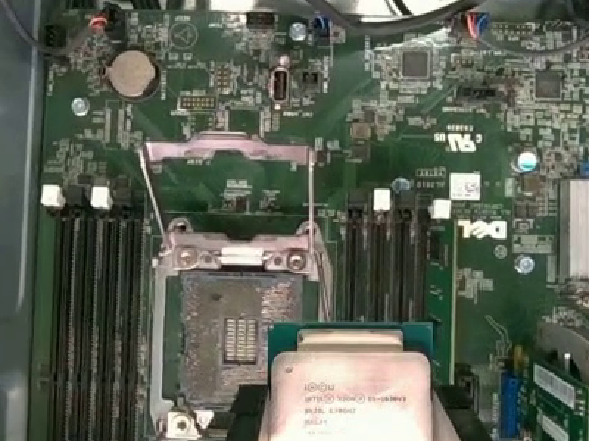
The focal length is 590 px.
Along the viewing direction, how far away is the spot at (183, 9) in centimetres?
~25.4cm
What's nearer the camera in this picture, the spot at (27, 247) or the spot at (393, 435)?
the spot at (393, 435)
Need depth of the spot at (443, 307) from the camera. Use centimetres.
~22.5cm
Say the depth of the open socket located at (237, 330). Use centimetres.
~25.2cm
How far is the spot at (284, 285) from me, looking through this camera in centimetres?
~25.0cm
